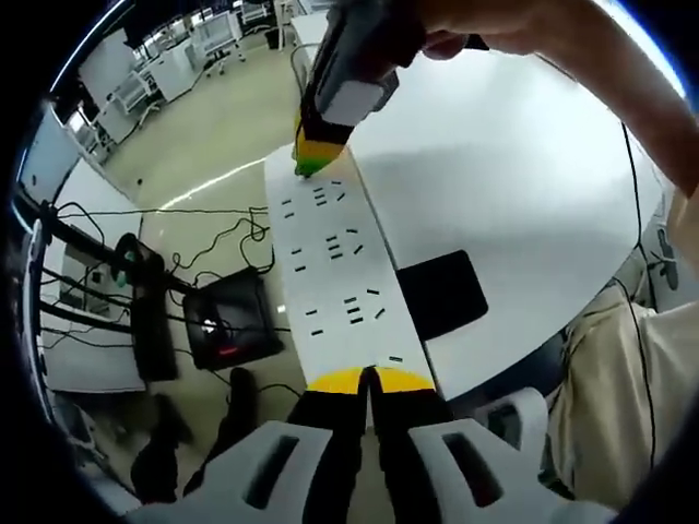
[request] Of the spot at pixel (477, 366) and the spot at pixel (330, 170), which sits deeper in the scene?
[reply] spot at pixel (330, 170)
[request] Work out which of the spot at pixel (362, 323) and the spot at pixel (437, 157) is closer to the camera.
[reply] spot at pixel (362, 323)
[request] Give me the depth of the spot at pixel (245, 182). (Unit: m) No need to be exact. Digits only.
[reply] 1.07
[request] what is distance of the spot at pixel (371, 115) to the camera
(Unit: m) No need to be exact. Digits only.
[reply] 0.21
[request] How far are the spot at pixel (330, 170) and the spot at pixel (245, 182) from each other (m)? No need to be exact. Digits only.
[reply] 1.16
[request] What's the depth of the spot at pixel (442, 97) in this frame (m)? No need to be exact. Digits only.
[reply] 0.23
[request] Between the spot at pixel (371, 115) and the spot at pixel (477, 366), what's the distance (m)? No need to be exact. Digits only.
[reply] 0.25
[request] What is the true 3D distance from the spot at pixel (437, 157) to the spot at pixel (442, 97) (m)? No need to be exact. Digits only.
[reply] 0.13
